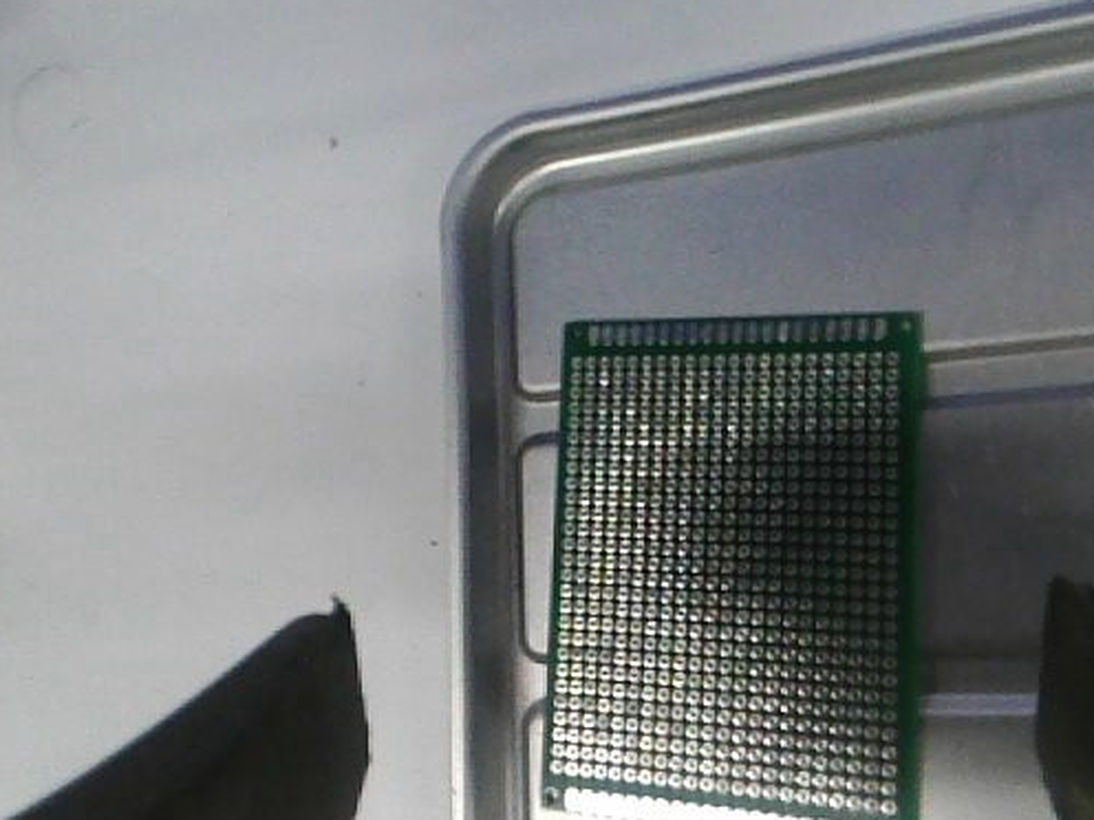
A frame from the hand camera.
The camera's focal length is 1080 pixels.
For the green perforated board at column 737, row 580 to end up at the silver tray at column 477, row 543, does it shift right or left?
A: left B: right
Answer: A
Would the green perforated board at column 737, row 580 be too wide to fit between fingers spread 80 millimetres apart?
A: Yes B: No
Answer: B
